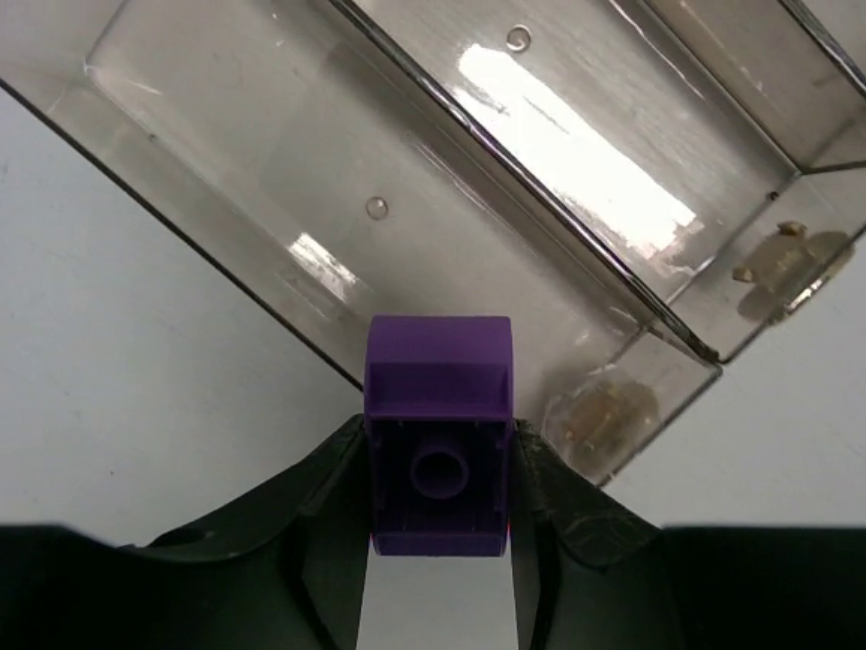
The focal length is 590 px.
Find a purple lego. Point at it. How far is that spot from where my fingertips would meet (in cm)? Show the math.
Where the fingertips would meet: at (442, 431), depth ~ 14.9 cm
Purple lego: at (439, 426), depth ~ 13.5 cm
Ahead = object depth - fingertip depth = 13.5 - 14.9 = -1.4 cm
Right of the fingertips ~ 0.0 cm
Down from the fingertips ~ -0.3 cm
Distance = sqrt(ahead**2 + right**2 + down**2) = sqrt((-1.4)**2 + 0.0**2 + (-0.3)**2) = 1.4 cm
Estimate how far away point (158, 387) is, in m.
0.241
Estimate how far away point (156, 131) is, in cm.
21.7
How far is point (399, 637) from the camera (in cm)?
26.9
